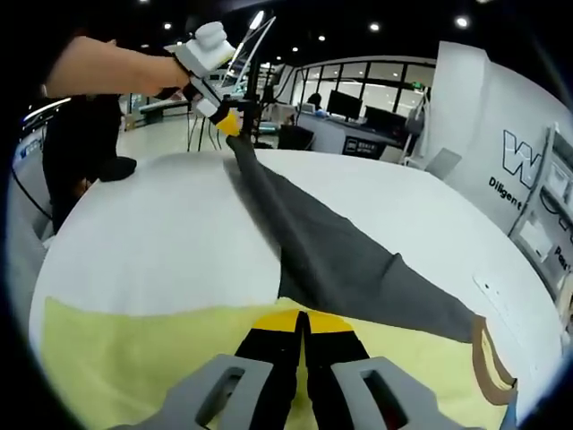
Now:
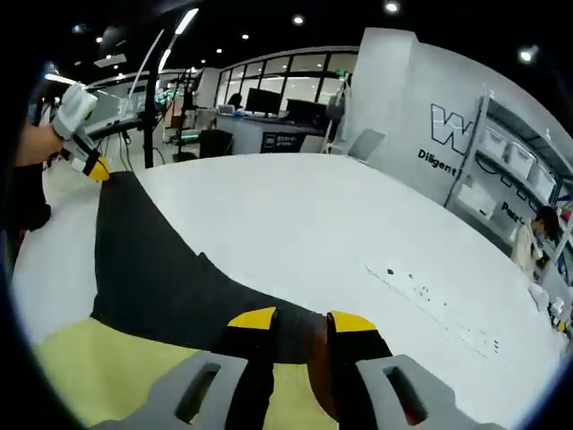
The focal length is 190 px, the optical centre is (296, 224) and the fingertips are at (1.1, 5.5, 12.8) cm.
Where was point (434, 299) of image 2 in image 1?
[511, 316]
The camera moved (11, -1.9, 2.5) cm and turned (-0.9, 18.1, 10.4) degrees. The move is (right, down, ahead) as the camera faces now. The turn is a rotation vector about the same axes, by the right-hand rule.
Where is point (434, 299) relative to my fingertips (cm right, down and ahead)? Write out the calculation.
Same point in image 1: (511, 316)
Lens distortion: too large to triangulate
Depth ≈ 18.3 cm
Right of the camera ≈ 17.9 cm
Down from the camera ≈ 9.7 cm
From the fingertips = (right, down, depth) - fingertips = (17.9, 9.7, 18.3) - (1.1, 5.5, 12.8) = (16.8, 4.2, 5.5) cm
Would the fingertips close on that exact spot? no
